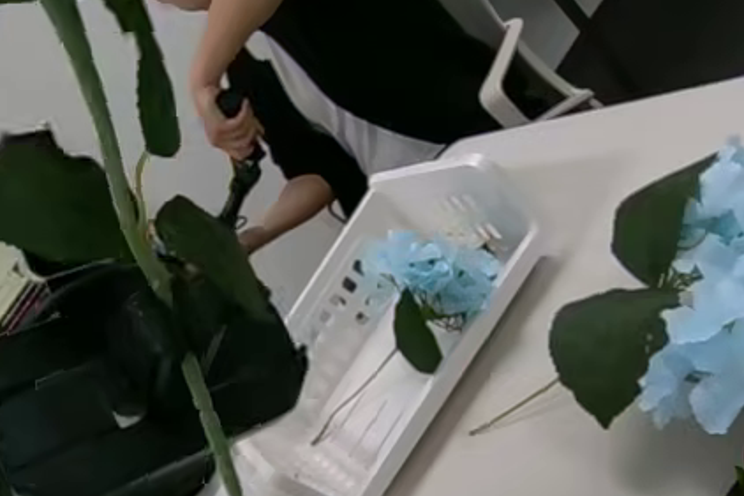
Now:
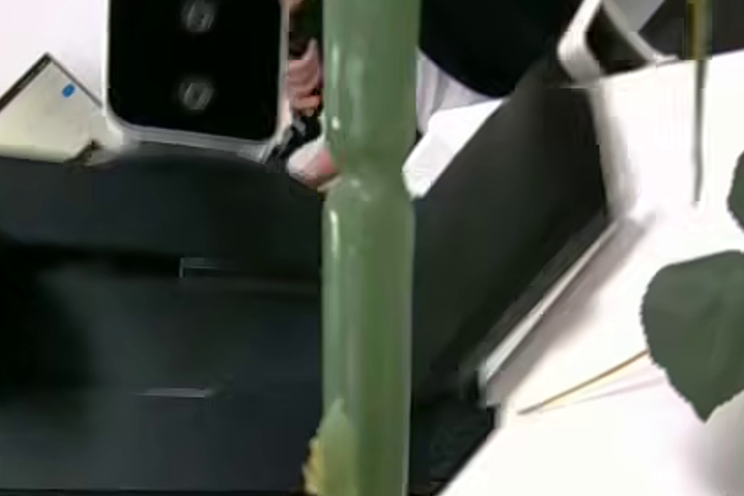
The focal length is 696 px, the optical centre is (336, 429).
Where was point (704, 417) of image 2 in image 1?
[605, 426]
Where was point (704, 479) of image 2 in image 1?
[618, 476]
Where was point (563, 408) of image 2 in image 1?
[505, 426]
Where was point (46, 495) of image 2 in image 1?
moved
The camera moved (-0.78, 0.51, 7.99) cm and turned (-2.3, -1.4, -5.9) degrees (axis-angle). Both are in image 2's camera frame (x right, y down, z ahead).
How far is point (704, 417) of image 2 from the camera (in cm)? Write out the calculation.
Match in image 1: (605, 426)
Lens distortion: small
Without the rotation = (605, 426) rotated by (2.3, 1.4, 5.9) degrees = (625, 427)
Disparity in x = 625 - 704 = -79 px
Pixels from centre = 625 - 336 = 289 px
Depth = (focal length * move right - pixels from centre * move ahead) / disparity = (696 * (-0.78) - 289 * 7.99) / (-79) = (-542.88 - 2309.11) / (-79) = -2851.99 / (-79) = 36.1 cm
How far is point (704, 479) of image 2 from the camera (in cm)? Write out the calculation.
Match in image 1: (618, 476)
Lens distortion: small
Without the rotation = (618, 476) rotated by (2.3, 1.4, 5.9) degrees = (632, 478)
Disparity in x = 632 - 704 = -72 px
Pixels from centre = 632 - 336 = 296 px
Depth = (focal length * move right - pixels from centre * move ahead) / disparity = (696 * (-0.78) - 296 * 7.99) / (-72) = (-542.88 - 2365.04) / (-72) = -2907.92 / (-72) = 40.4 cm
